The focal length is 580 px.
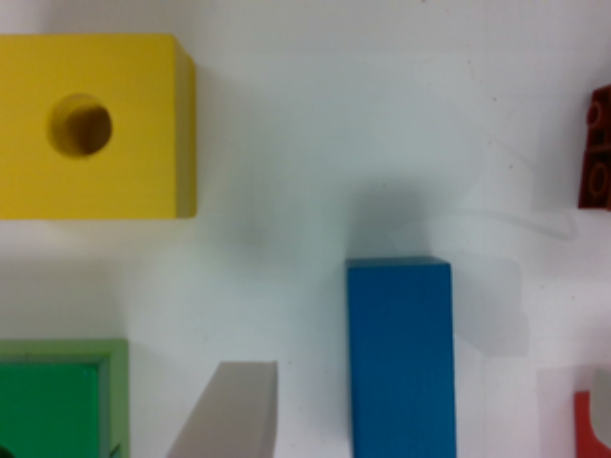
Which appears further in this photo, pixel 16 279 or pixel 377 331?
pixel 16 279

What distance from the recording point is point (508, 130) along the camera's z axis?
0.188 meters

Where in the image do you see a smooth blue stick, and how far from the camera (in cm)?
(400, 359), 16.0 cm

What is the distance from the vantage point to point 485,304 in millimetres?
190

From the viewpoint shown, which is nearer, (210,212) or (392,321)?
(392,321)

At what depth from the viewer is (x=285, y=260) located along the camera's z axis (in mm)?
188

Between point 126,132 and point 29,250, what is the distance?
59 millimetres

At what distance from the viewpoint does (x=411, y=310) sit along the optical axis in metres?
0.160

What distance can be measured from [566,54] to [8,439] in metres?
0.200

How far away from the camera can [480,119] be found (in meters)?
0.188

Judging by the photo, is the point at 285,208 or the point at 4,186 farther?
the point at 285,208

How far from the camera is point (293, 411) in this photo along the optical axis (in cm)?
19.0

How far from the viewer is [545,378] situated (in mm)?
191

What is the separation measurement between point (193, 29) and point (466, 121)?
0.299ft

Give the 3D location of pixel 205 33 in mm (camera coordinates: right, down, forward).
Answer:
(-32, -61, 185)

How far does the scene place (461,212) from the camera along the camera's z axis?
189 mm

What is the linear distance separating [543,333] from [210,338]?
0.107 m

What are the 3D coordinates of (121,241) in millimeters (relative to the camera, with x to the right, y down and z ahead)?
(-59, 4, 187)
